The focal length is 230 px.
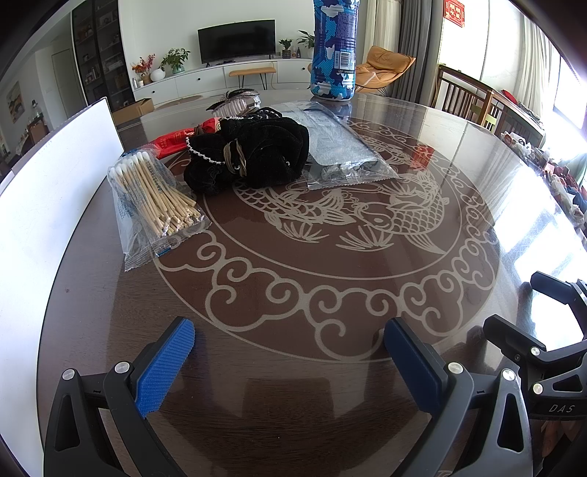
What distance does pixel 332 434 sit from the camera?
0.265 feet

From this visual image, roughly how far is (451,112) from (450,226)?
2.39m

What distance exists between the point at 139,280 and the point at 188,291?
0.04 meters

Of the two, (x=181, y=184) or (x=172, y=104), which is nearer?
(x=181, y=184)

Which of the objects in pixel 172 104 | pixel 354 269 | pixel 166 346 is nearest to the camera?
pixel 166 346

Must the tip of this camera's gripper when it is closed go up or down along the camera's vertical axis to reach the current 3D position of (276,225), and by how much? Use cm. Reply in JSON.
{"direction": "up", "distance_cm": 5.5}

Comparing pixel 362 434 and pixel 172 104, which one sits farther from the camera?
pixel 172 104

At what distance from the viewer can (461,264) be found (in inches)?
5.39

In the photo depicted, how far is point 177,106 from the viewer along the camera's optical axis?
384mm

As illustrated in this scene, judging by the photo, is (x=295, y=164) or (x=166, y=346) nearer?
(x=166, y=346)

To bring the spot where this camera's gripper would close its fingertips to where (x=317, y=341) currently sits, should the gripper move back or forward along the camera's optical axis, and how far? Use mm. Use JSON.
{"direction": "back", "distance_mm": 20}

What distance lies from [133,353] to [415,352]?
14.6 cm

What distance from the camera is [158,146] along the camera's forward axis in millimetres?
201

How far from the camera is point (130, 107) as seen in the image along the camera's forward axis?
5.554ft

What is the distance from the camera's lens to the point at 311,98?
358mm

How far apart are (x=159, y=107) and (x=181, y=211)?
2914 mm

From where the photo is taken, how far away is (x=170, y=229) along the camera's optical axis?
0.485ft

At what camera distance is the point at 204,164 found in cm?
15.4

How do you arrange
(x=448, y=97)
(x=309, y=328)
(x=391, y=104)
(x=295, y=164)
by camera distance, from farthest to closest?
1. (x=448, y=97)
2. (x=391, y=104)
3. (x=295, y=164)
4. (x=309, y=328)

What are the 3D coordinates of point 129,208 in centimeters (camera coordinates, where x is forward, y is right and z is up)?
(15.0, -13.0, 3.7)

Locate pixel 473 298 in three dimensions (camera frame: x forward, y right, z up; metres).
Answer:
(0.119, 0.134, -0.032)

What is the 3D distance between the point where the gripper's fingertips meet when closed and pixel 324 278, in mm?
30

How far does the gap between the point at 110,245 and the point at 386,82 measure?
2115 millimetres

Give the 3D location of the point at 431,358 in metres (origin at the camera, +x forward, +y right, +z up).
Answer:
(0.066, 0.054, -0.039)

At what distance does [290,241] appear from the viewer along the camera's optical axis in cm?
14.9

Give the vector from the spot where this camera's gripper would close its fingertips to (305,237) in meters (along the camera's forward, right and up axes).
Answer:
(0.021, 0.012, 0.046)

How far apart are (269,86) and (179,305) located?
2.76m
